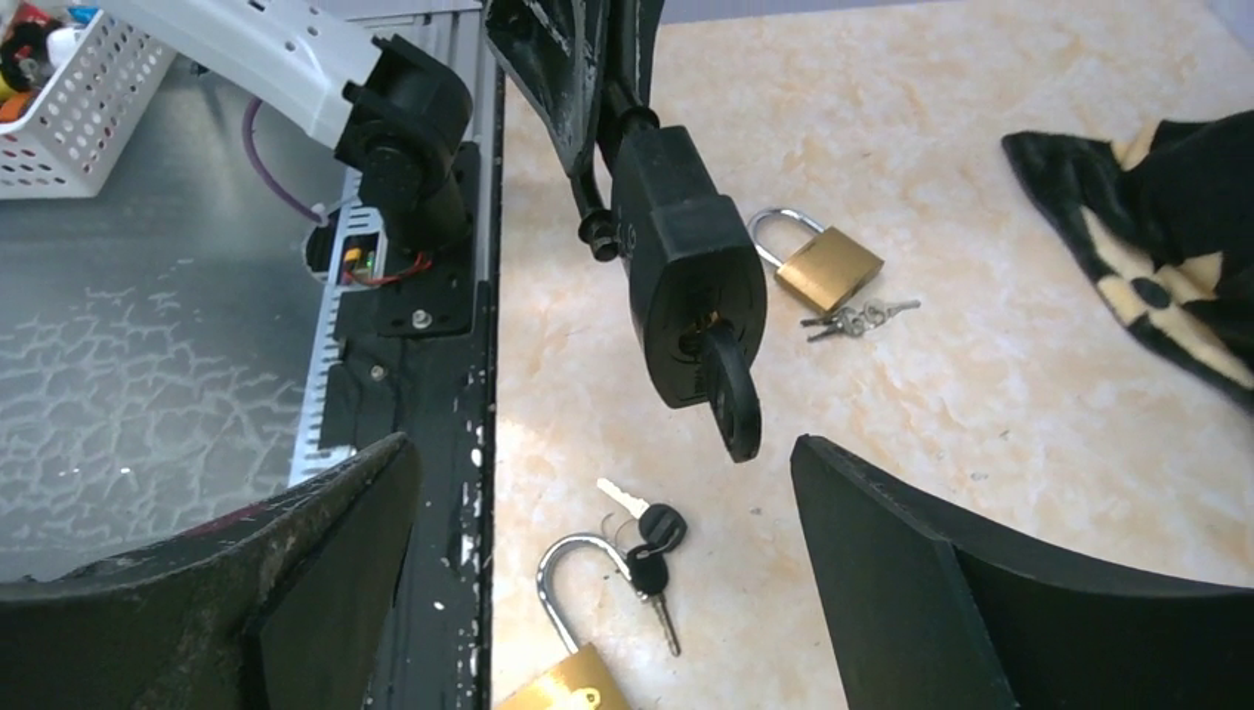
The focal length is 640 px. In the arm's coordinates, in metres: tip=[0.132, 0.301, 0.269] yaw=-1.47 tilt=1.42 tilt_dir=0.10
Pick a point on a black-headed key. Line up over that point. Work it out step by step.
Black-headed key: at (646, 562)
Going straight down, the gripper lands at: (624, 629)
Error right in the image ≈ 0.013 m
Error up in the image ≈ 0.035 m
Image right, in the arm's axes = (cos(yaw), sin(yaw)) = (cos(-1.47), sin(-1.47)) = (0.101, -0.995)
Image up, in the arm's axes = (-sin(yaw), cos(yaw)) = (0.995, 0.101)
Move = error right × image right + error up × image up = 0.013 × (0.101, -0.995) + 0.035 × (0.995, 0.101) = (0.036, -0.009) m
Goal = tip + move = (0.132, 0.301) + (0.036, -0.009) = (0.168, 0.292) m
Length of the move = √(0.036² + (-0.009)²) = 0.037 m
Lined up already (within 0.02 m)? 0.037 ≥ 0.02, so no
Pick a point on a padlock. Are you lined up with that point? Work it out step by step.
Padlock: at (833, 265)
Going straight down, the gripper lands at: (624, 629)
Error right in the image ≈ 0.153 m
Error up in the image ≈ 0.245 m
Image right, in the arm's axes = (cos(yaw), sin(yaw)) = (cos(-1.47), sin(-1.47)) = (0.101, -0.995)
Image up, in the arm's axes = (-sin(yaw), cos(yaw)) = (0.995, 0.101)
Move = error right × image right + error up × image up = 0.153 × (0.101, -0.995) + 0.245 × (0.995, 0.101) = (0.259, -0.127) m
Goal = tip + move = (0.132, 0.301) + (0.259, -0.127) = (0.391, 0.174) m
Length of the move = √(0.259² + (-0.127)²) = 0.288 m
Lined up (within 0.02 m)? 0.288 ≥ 0.02, so no
